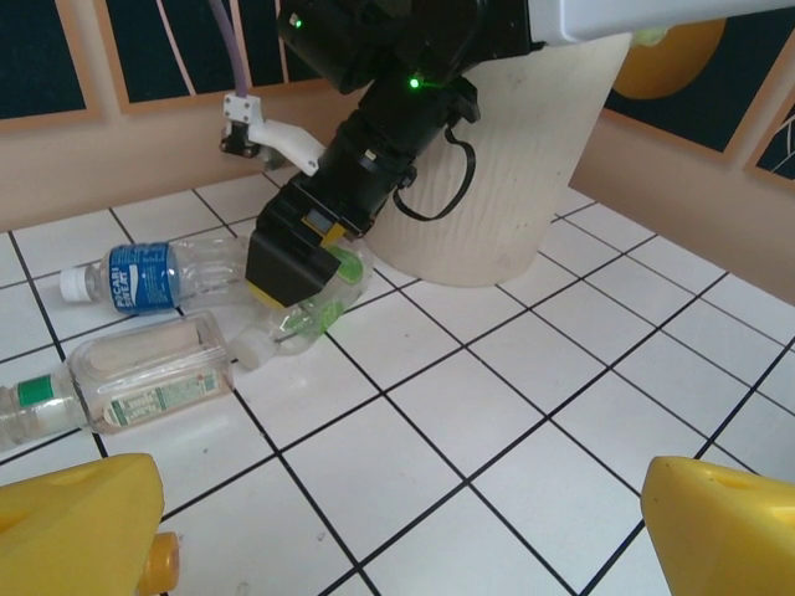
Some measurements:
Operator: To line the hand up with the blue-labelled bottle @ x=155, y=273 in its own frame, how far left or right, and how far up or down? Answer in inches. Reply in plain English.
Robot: To line the gripper up with the blue-labelled bottle @ x=155, y=273 in its own frame, it should move 8.2 inches to the left and 3.6 inches down.
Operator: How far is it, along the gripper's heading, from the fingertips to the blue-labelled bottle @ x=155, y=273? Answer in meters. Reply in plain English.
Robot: The approach depth from the fingertips to the blue-labelled bottle @ x=155, y=273 is about 0.314 meters.
